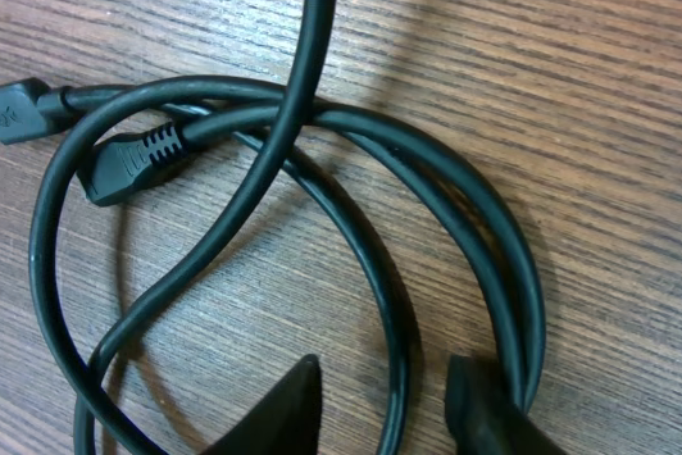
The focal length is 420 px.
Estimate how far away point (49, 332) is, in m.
0.120
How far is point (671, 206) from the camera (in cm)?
8.6
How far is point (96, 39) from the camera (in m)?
0.112
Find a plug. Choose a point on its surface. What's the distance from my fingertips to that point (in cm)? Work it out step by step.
Where the fingertips would meet: at (388, 376), depth ≈ 9.5 cm
Plug: at (27, 110), depth ≈ 11.2 cm
Forward = object depth − fingertip depth = 11.2 − 9.5 = 1.7 cm
Right of the fingertips ≈ -9.8 cm
Down from the fingertips ≈ -6.5 cm
Distance = √(forward² + right² + down²) = √(1.7² + (-9.8)² + (-6.5)²) = 11.9 cm
